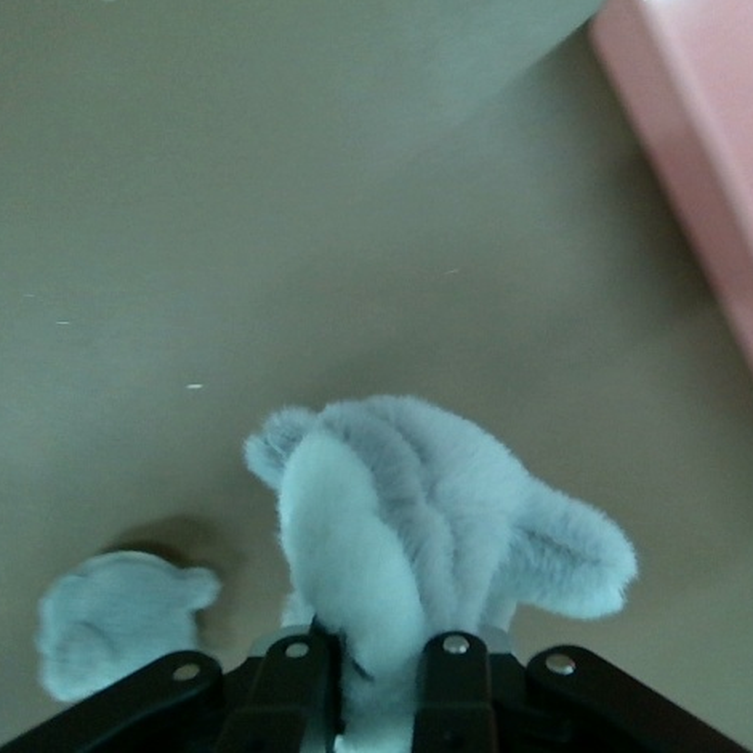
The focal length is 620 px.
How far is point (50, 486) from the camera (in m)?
0.397
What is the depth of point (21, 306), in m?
0.364
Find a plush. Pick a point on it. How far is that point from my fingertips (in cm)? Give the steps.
Where the fingertips would meet: at (390, 596), depth ≈ 16.4 cm
Plush: at (418, 529), depth ≈ 13.2 cm
Ahead = object depth - fingertip depth = 13.2 - 16.4 = -3.2 cm
Right of the fingertips ≈ 0.8 cm
Down from the fingertips ≈ -2.6 cm
Distance = √(ahead² + right² + down²) = √((-3.2)² + 0.8² + (-2.6)²) = 4.2 cm
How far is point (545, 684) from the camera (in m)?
0.105
